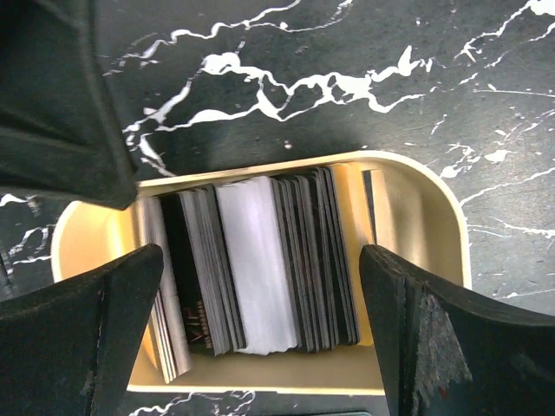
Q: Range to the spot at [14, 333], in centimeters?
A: 6.2 cm
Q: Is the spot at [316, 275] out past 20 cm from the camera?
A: No
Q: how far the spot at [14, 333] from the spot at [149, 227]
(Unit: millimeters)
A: 102 mm
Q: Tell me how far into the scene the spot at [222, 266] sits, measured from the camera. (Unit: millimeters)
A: 167 mm
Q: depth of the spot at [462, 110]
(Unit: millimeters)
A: 162 mm
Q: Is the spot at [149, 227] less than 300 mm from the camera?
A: Yes
